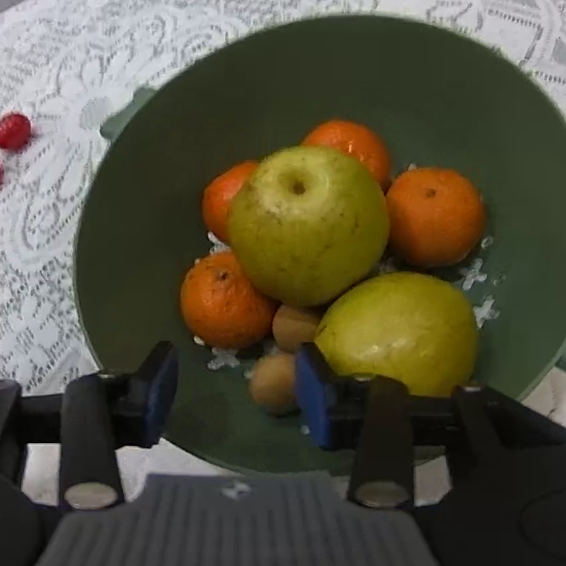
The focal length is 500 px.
- Tell me if the green apple located at (x=309, y=216) is wider than 8.1 centimetres.
- no
- When you look at this photo, can you tell me which of the two, the green bowl or the green apple located at (x=309, y=216), is positioned farther away from the camera that took it?
- The green bowl is the more distant one.
